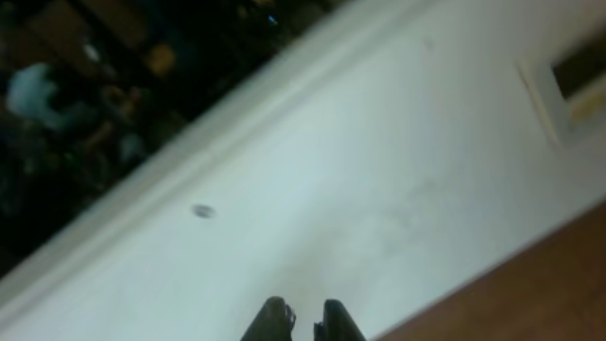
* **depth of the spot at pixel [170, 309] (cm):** 54
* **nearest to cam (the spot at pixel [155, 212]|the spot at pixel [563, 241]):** spot at pixel [155, 212]
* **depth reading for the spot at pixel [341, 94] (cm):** 42
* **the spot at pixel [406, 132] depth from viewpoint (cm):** 46
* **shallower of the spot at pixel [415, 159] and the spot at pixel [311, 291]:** spot at pixel [415, 159]
